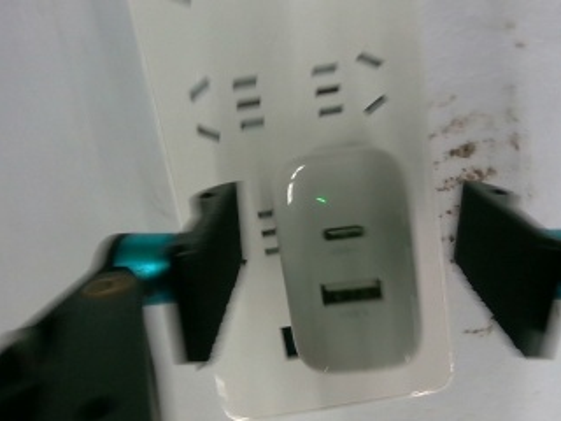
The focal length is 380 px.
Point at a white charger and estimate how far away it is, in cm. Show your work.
Pixel: (347, 255)
Edges: (335, 149), (359, 368)
Size in the image = sqrt((359 - 335)**2 + (368 - 149)**2) = 220 px
Actual size ~ 7.3 cm
Distance = focal length * actual size / size in the image = 380 * 7.3 / 220 = 12.6 cm
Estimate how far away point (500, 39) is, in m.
0.144
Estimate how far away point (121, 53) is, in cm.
14.2
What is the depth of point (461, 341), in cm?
16.6
